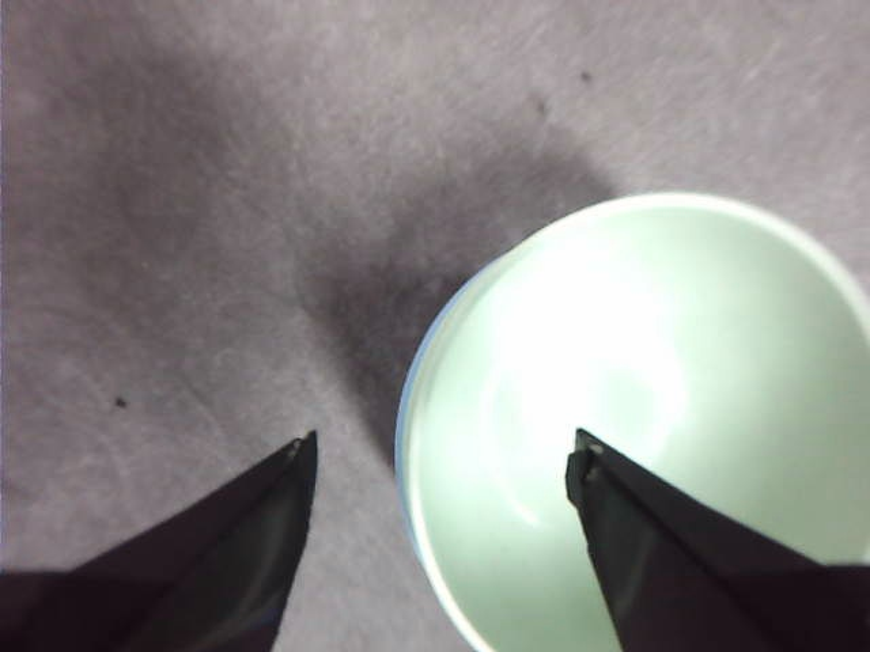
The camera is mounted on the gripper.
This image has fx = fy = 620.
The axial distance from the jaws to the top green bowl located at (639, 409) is 10.6 centimeters.
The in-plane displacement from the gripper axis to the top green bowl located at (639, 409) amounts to 7.8 centimeters to the right and 4.6 centimeters down.
